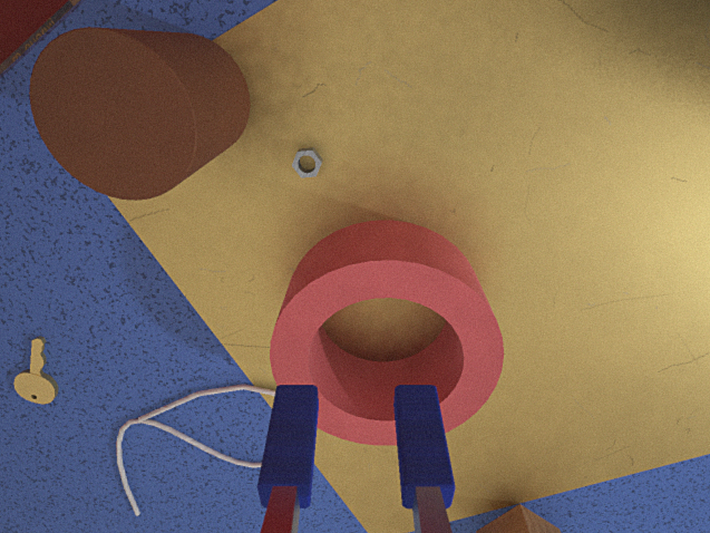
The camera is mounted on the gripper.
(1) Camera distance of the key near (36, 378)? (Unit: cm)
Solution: Approximately 28 cm.
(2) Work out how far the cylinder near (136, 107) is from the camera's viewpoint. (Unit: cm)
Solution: I'd say 14 cm.
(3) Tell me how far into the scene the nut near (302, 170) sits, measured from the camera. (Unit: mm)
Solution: Somewhere near 214 mm.
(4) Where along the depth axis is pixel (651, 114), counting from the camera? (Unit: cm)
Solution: The camera is 20 cm from pixel (651, 114).
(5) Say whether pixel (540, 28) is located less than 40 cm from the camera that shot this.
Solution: yes
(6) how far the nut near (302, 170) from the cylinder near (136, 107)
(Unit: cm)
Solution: Just about 9 cm.
